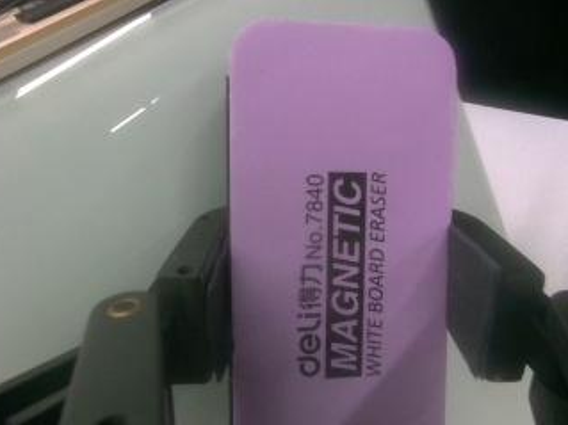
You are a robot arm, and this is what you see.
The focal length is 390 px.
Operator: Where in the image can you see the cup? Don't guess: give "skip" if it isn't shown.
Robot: skip
Operator: Locate an eraser with one point. Don't guess: give "skip" if it isn't shown.
Robot: (x=342, y=219)
Operator: How far away from the viewer does the point at (x=542, y=214) sit?
Robot: 35.4 cm
Operator: From the camera, how far is the point at (x=446, y=72)?
Robot: 8.3 cm
